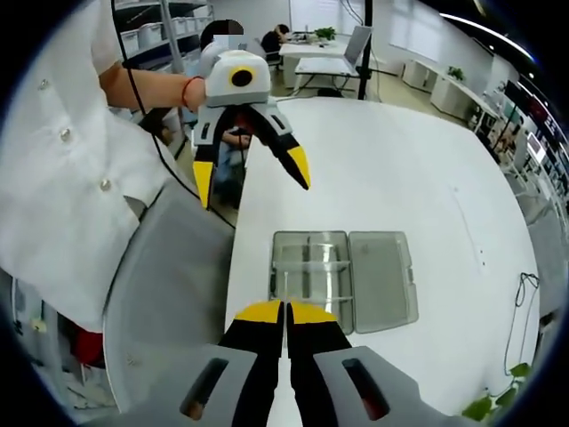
<question>Figure out whether the point at (393, 312) or the point at (438, 212) is nearer the camera.</question>
<answer>the point at (393, 312)</answer>
<question>Estimate how far the box at (342, 278) lies from the point at (164, 238) in the physical scene. In mm, please. Spell it out.</question>
<answer>two hundred seventy-six millimetres</answer>
<question>Say the depth of the box at (342, 278). In mm, please. Spell it out.</question>
<answer>two hundred eighty millimetres</answer>
<question>How much distance separates the camera from the point at (340, 263)? In mm, please. Spell it out.</question>
<answer>two hundred sixty-four millimetres</answer>
<question>Estimate the extra distance from the camera to the point at (260, 203) compared with the point at (164, 238). In mm, please. Spell it out.</question>
<answer>one hundred fifty-three millimetres</answer>
